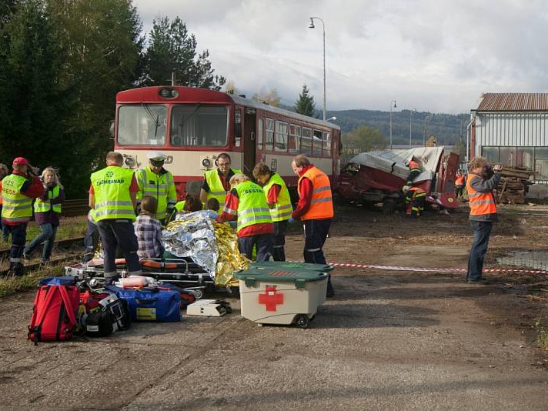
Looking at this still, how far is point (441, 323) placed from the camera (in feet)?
24.4

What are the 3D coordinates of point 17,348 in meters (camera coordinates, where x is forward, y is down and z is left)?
(6.36, 1.30, 2.34)

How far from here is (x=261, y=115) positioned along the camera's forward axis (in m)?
16.6

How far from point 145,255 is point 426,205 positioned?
1694 centimetres

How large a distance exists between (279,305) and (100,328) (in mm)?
1764

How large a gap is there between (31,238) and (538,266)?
9.94m

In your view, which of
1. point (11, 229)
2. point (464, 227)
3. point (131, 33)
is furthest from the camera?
point (131, 33)

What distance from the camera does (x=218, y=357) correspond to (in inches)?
238

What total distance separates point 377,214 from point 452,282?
13957mm

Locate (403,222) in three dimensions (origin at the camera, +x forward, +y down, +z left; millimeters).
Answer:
(21203, 502, -3934)

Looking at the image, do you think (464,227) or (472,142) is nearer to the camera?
(464,227)

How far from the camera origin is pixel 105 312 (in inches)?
267

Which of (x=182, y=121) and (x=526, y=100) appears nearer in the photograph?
(x=182, y=121)

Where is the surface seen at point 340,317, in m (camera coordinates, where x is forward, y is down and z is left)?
(7.75, 1.24, -0.74)

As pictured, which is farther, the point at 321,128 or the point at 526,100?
the point at 526,100

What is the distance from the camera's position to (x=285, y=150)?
1862 cm

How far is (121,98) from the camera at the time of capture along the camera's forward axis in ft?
50.2

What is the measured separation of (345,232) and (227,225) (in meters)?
8.95

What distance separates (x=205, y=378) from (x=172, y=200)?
17.6 ft

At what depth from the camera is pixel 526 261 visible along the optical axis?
493 inches

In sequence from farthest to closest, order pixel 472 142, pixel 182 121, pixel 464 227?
1. pixel 472 142
2. pixel 464 227
3. pixel 182 121

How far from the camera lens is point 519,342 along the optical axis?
6.63 m

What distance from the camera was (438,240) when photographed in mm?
16031
